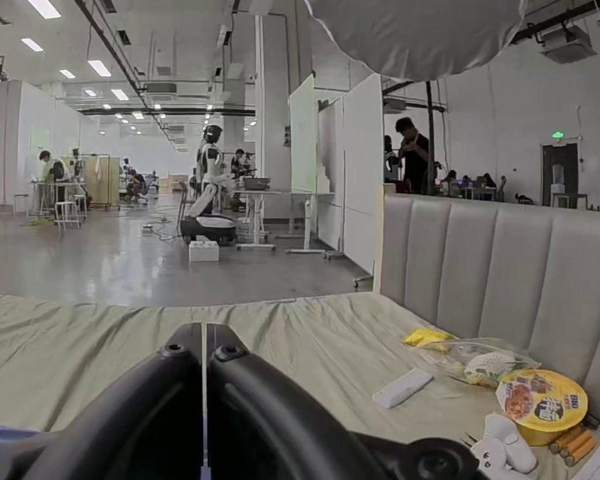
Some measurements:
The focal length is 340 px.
1. Let me know the depth of point 269,339.
Around 2.8 feet
2. Which of point 40,421 and point 268,6 is at the front, depth-wise?
Point 40,421
3. Depth reading at point 128,188?
Around 20.6 feet
4. Which is closer: point 158,297, point 404,188?
Point 158,297
5. camera to point 69,217 distance pls
Around 15.8 feet
